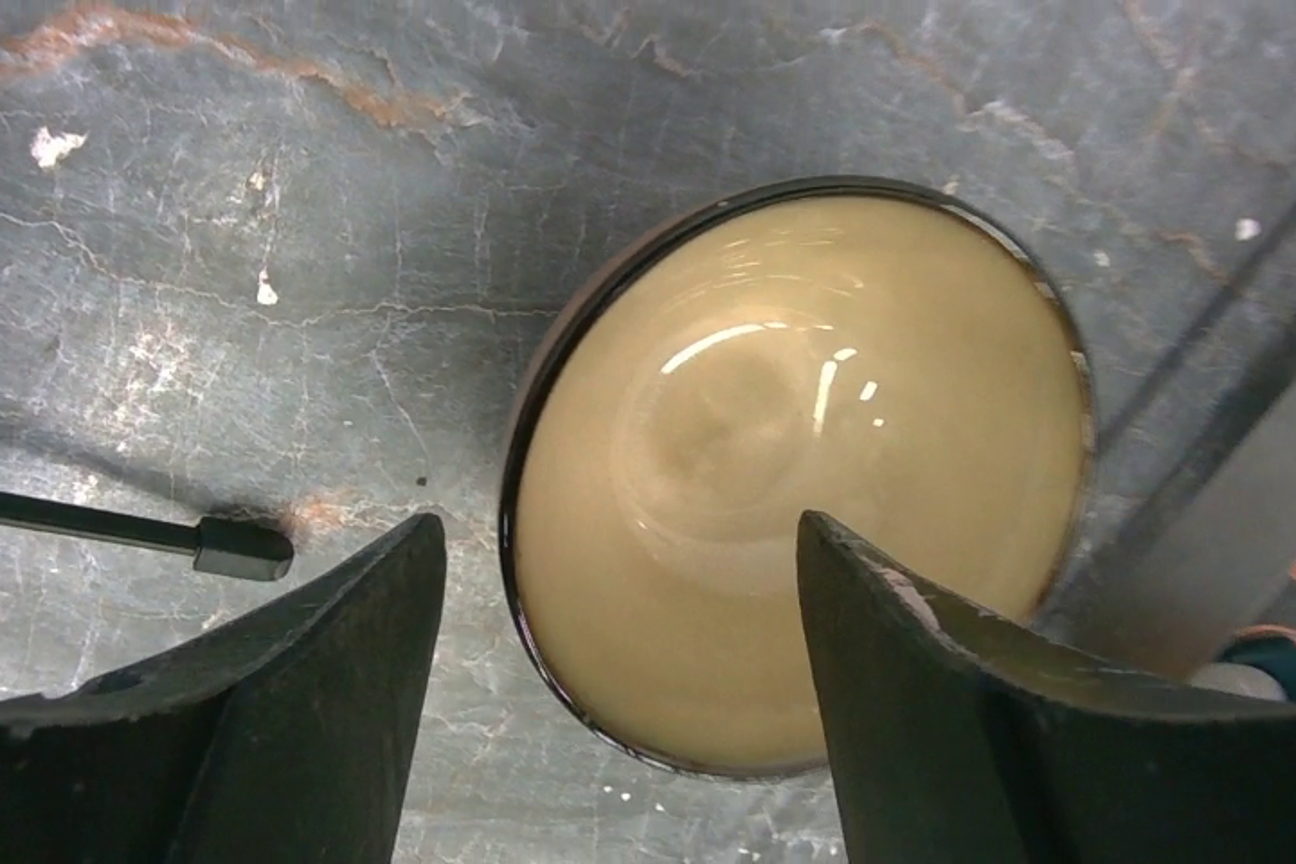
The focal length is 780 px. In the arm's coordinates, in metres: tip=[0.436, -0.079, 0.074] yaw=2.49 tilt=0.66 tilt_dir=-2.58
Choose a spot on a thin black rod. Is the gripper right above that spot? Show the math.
Thin black rod: pixel (69, 522)
Going straight down, the gripper lands at: (587, 487)
Gap right in the picture ≈ -0.108 m
Gap up in the picture ≈ -0.003 m
Picture right, in the arm's axes = (cos(yaw), sin(yaw)) = (cos(2.49), sin(2.49)) = (-0.795, 0.606)
Picture up, in the arm's axes = (-sin(yaw), cos(yaw)) = (-0.606, -0.795)
Move = gap right × picture right + gap up × picture up = -0.108 × (-0.795, 0.606) + (-0.003) × (-0.606, -0.795) = (0.088, -0.063) m
Target = tip + move = (0.436, -0.079) + (0.088, -0.063) = (0.524, -0.142) m
Distance to move = √(0.088² + (-0.063)²) = 0.108 m
Lined up (within 0.02 m)? 0.108 ≥ 0.02, so no
